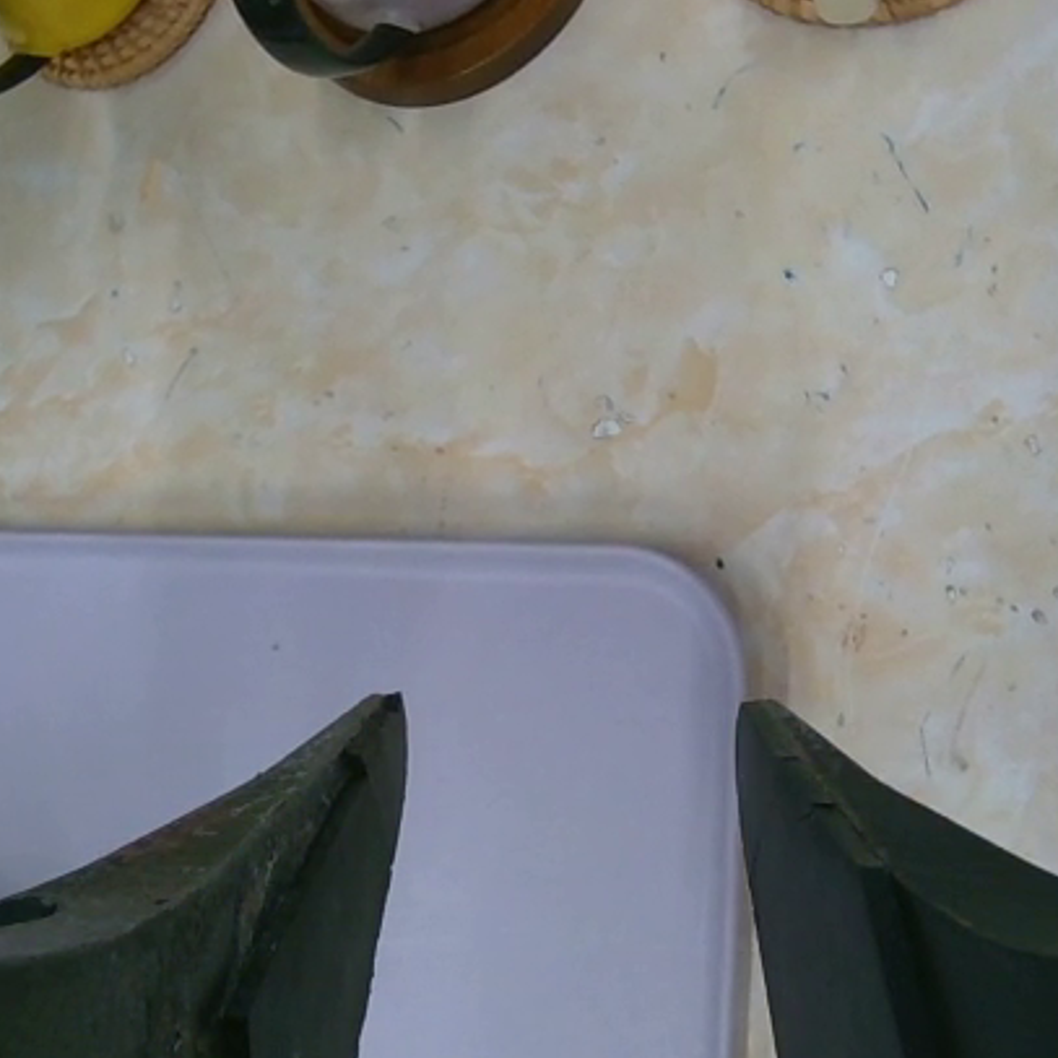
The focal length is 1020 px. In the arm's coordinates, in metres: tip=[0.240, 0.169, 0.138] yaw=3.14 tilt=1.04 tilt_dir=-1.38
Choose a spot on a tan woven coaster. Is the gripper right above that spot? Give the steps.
Tan woven coaster: at (144, 42)
Spot straight below the gripper: (727, 724)
Gap right in the picture ≈ -0.184 m
Gap up in the picture ≈ 0.220 m
Picture right, in the arm's axes = (cos(yaw), sin(yaw)) = (cos(3.14), sin(3.14)) = (-1.000, 0.002)
Picture up, in the arm's axes = (-sin(yaw), cos(yaw)) = (-0.002, -1.000)
Move = gap right * picture right + gap up * picture up = -0.184 * (-1.000, 0.002) + 0.220 * (-0.002, -1.000) = (0.184, -0.220) m
Target = tip + move = (0.240, 0.169) + (0.184, -0.220) = (0.424, -0.051) m
Length of the move = sqrt(0.184^2 + (-0.220)^2) = 0.287 m
Lined up (within 0.02 m)? 0.287 >= 0.02, so no
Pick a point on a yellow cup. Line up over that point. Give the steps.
Yellow cup: at (58, 3)
Spot straight below the gripper: (727, 724)
Gap right in the picture ≈ -0.187 m
Gap up in the picture ≈ 0.212 m
Picture right, in the arm's axes = (cos(yaw), sin(yaw)) = (cos(3.14), sin(3.14)) = (-1.000, 0.002)
Picture up, in the arm's axes = (-sin(yaw), cos(yaw)) = (-0.002, -1.000)
Move = gap right * picture right + gap up * picture up = -0.187 * (-1.000, 0.002) + 0.212 * (-0.002, -1.000) = (0.187, -0.212) m
Target = tip + move = (0.240, 0.169) + (0.187, -0.212) = (0.427, -0.043) m
Length of the move = sqrt(0.187^2 + (-0.212)^2) = 0.283 m
Already lined up (within 0.02 m)? 0.283 >= 0.02, so no
